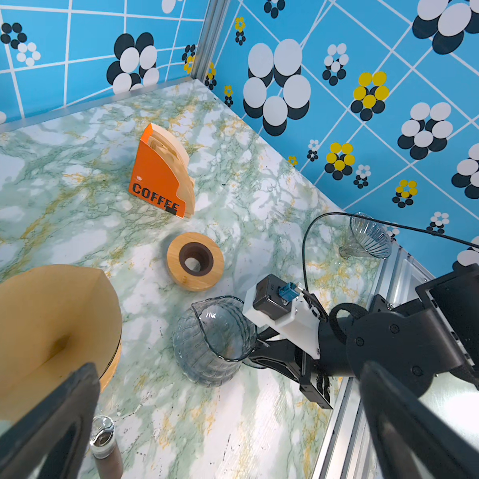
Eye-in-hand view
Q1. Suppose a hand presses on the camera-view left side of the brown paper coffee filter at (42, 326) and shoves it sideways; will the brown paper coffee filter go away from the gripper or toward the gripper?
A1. Toward the gripper

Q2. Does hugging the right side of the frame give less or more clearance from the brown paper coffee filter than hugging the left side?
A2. More

